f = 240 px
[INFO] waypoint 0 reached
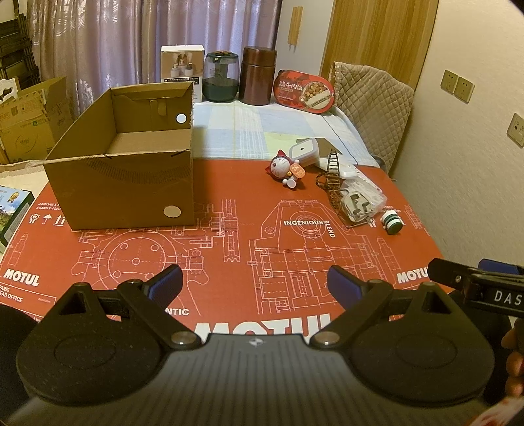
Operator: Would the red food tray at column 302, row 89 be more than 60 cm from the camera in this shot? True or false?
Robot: True
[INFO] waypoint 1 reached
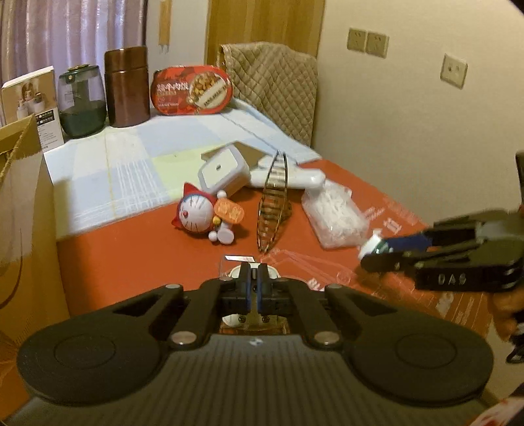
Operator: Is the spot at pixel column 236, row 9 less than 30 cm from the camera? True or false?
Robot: False
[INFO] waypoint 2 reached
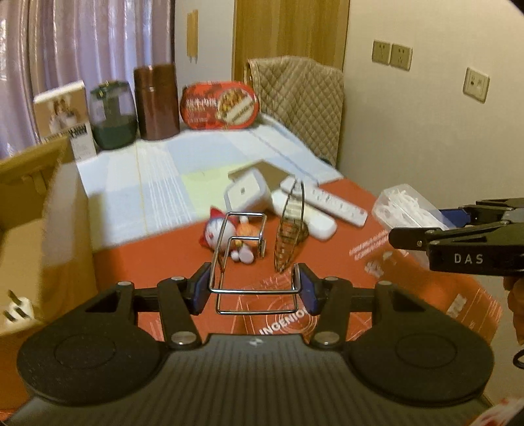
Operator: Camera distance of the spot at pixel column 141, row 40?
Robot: The camera sees the spot at pixel column 141, row 40 at a depth of 102.9 cm.
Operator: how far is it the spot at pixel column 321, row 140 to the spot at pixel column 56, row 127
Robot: Measured in 3D, the distance from the spot at pixel column 321, row 140 to the spot at pixel column 56, row 127 is 86.6 cm.
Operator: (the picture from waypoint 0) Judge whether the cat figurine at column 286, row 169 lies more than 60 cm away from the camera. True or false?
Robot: False
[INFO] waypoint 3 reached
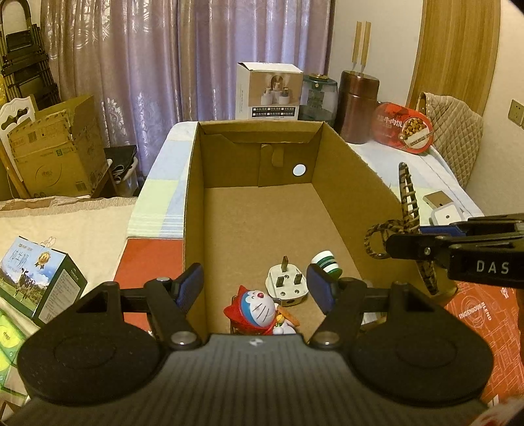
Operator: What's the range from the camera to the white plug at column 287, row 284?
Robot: The z-distance from the camera to the white plug at column 287, row 284 is 27.1 cm.
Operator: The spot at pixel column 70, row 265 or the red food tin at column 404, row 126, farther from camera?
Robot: Of the spot at pixel column 70, row 265 and the red food tin at column 404, row 126, the one sitting further away is the red food tin at column 404, row 126.
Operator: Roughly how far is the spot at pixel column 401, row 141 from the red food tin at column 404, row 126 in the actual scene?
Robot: The vector from the spot at pixel column 401, row 141 to the red food tin at column 404, row 126 has a length of 4.7 cm.
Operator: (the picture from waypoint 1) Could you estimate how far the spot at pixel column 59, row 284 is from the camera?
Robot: The depth of the spot at pixel column 59, row 284 is 16.9 cm.
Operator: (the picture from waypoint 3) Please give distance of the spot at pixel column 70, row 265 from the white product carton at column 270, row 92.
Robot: Between the spot at pixel column 70, row 265 and the white product carton at column 270, row 92, the distance is 64.7 cm.
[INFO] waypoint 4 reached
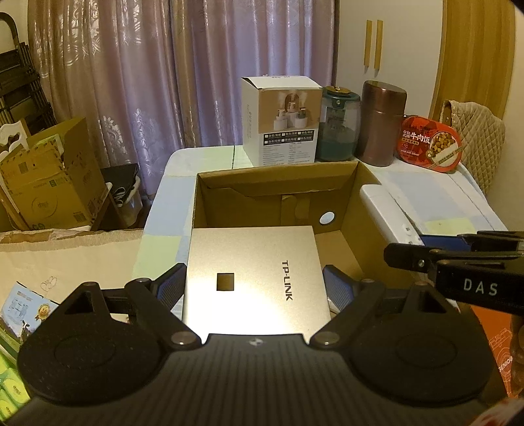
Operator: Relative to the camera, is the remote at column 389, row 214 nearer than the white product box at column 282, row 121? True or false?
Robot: True
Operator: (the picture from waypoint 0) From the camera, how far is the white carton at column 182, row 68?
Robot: From where the picture was taken, the white carton at column 182, row 68 is about 62.2 cm away.
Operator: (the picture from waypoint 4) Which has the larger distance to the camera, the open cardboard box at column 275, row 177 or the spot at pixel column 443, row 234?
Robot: Comparing how far the open cardboard box at column 275, row 177 and the spot at pixel column 443, row 234 are from the camera, the farther is the spot at pixel column 443, row 234.
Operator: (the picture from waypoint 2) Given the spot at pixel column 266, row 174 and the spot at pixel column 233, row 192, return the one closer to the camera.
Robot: Of the spot at pixel column 266, row 174 and the spot at pixel column 233, row 192, the camera is closer to the spot at pixel column 233, row 192.
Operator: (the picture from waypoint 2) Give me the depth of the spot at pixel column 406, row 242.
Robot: From the lens, the spot at pixel column 406, row 242 is about 19.1 cm away.
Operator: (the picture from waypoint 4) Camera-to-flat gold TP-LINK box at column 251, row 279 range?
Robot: Relative to the camera, the flat gold TP-LINK box at column 251, row 279 sits at a depth of 14.1 cm.
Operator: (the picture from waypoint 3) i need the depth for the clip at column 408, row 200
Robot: From the lens, the clip at column 408, row 200 is about 16.6 cm away.
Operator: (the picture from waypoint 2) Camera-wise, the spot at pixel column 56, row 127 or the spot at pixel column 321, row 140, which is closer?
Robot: Comparing the spot at pixel column 56, row 127 with the spot at pixel column 321, row 140, the nearer to the camera is the spot at pixel column 56, row 127.
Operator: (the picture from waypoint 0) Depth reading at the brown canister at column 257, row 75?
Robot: The distance from the camera to the brown canister at column 257, row 75 is 69.2 cm.
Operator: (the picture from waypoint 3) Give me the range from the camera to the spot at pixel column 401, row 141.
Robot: The spot at pixel column 401, row 141 sits 61.5 cm from the camera.
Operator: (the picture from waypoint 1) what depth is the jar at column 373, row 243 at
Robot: The jar at column 373, row 243 is at a depth of 20.4 cm.
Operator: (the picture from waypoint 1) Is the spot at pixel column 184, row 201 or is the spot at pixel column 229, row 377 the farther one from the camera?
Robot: Comparing the spot at pixel column 184, row 201 with the spot at pixel column 229, row 377, the object at greater depth is the spot at pixel column 184, row 201.
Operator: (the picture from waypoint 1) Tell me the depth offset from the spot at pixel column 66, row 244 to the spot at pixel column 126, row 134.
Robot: How much farther the spot at pixel column 126, row 134 is than the spot at pixel column 66, row 244 from the camera: 24.6 cm.
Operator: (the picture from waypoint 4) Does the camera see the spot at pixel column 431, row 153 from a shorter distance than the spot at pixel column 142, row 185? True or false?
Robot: True
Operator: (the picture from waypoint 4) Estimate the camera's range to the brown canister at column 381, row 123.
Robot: The brown canister at column 381, row 123 is at a depth of 47.8 cm.
